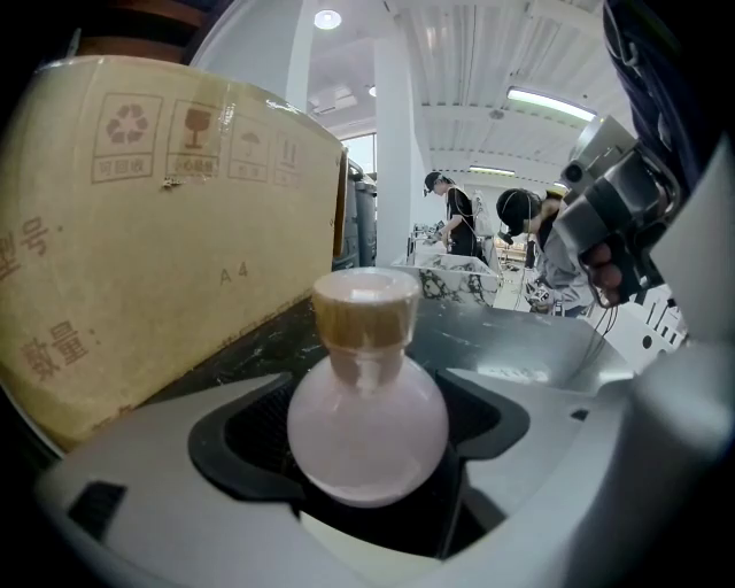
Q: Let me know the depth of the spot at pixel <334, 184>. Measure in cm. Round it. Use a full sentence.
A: From the lens, the spot at pixel <334, 184> is about 31 cm away.
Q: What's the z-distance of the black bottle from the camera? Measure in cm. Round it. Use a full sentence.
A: I don't see a black bottle.
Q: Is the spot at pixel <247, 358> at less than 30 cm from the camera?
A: Yes.
